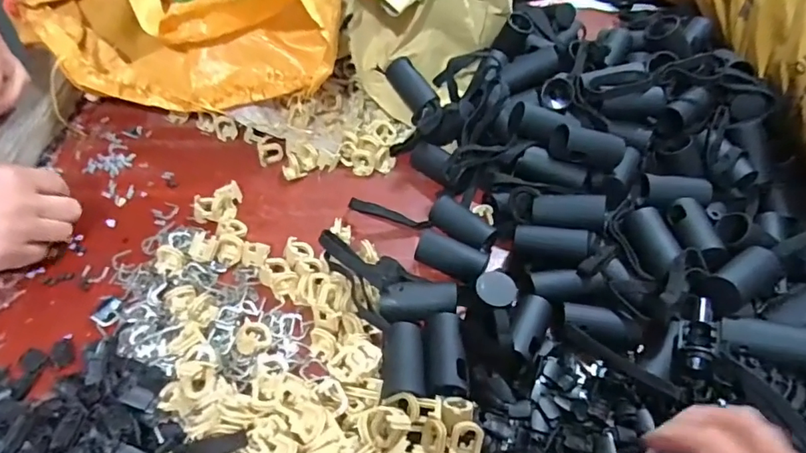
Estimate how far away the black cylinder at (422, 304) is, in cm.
41.4
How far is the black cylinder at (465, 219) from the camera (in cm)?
47.3
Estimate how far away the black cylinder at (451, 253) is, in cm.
45.0
